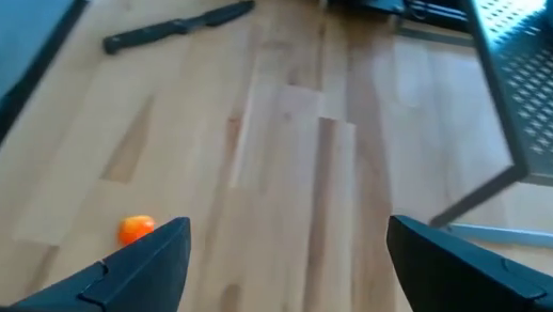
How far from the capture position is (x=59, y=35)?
413 millimetres

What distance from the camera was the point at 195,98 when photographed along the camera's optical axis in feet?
1.318

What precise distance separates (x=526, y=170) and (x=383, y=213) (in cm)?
14.1

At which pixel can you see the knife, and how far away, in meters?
(178, 26), 0.443 meters

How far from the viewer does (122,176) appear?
1.106 feet

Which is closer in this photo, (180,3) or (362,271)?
(362,271)

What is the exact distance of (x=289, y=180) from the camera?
1.212 ft

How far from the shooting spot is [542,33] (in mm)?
339

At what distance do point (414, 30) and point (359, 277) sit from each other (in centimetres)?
39.0

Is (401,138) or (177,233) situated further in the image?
(401,138)

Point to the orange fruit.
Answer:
(136, 230)

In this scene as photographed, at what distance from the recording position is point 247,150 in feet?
1.243

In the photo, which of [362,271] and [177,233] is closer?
[177,233]

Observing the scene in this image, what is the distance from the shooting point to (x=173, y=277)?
0.281 feet

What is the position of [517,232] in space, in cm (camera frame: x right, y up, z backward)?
(26.4, -8.4, -38.4)

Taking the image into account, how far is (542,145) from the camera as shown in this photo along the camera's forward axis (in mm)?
267

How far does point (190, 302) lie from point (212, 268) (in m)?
0.034

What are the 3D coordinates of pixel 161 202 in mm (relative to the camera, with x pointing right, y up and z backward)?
(-112, -45, -332)

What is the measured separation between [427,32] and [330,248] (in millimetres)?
384
